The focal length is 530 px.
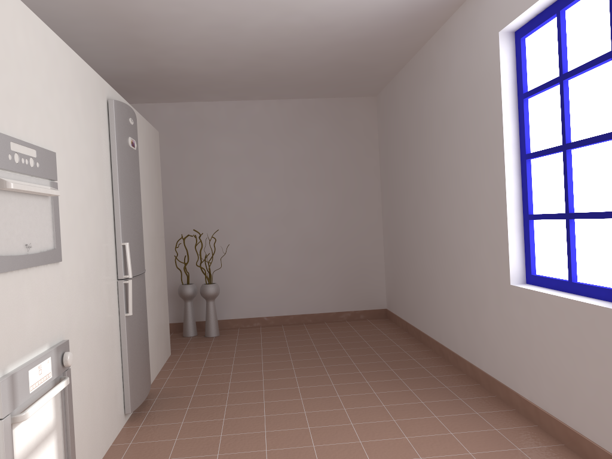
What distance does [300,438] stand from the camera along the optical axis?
2.76 m

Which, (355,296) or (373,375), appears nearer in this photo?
(373,375)

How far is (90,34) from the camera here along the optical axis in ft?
12.1

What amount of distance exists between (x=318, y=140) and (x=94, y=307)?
3.75 m

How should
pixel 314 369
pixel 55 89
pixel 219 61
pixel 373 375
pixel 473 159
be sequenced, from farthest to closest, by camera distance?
pixel 219 61 → pixel 314 369 → pixel 373 375 → pixel 473 159 → pixel 55 89

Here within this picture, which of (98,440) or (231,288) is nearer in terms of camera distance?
(98,440)

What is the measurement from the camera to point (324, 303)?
5.94 meters

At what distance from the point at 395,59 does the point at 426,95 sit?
1.82 ft

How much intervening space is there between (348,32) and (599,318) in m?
2.62

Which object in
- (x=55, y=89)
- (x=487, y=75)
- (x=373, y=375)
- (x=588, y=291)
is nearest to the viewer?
(x=55, y=89)

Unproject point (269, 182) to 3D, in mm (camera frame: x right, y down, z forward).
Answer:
(-407, -520, 5869)

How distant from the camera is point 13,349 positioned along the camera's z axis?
5.78 feet

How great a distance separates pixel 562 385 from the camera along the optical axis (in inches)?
100

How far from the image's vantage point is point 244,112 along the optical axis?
19.2ft

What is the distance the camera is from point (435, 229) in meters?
4.23

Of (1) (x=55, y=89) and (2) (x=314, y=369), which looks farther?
(2) (x=314, y=369)

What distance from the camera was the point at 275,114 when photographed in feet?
19.3

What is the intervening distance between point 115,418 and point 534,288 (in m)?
2.36

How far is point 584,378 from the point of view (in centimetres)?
237

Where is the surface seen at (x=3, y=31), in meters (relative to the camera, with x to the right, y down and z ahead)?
(-1.03, -0.67, 1.81)

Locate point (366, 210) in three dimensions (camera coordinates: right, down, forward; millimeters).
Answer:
(684, -212, 5977)

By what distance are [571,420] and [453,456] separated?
1.91ft

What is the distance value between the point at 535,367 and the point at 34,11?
356cm
